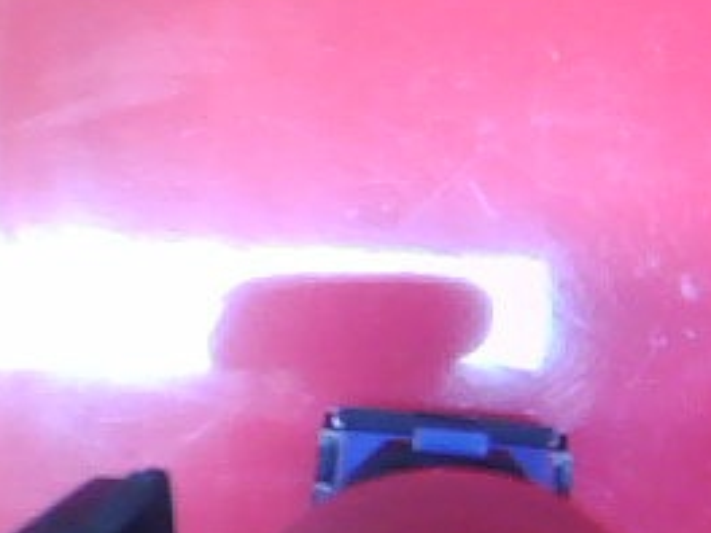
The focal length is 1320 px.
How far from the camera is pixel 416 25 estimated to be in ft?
0.582

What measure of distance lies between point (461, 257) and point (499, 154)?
0.015m

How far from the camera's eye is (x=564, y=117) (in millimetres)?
177

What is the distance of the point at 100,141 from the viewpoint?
17.6 centimetres

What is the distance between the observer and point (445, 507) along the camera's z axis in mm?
103

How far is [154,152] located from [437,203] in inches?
1.45

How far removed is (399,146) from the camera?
0.176m

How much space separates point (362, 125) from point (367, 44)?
0.011 meters

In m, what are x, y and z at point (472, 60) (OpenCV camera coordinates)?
(0.016, -0.028, 0.177)

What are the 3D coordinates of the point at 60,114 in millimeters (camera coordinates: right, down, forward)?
(-37, -19, 177)

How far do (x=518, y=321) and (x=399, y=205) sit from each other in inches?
0.87

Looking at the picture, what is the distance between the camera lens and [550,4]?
17.7 cm

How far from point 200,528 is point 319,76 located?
60mm

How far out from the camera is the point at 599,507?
6.83 inches

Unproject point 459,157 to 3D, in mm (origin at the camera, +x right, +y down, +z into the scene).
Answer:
(14, -15, 176)

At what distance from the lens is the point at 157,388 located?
0.574ft

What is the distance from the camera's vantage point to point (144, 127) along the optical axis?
177 millimetres
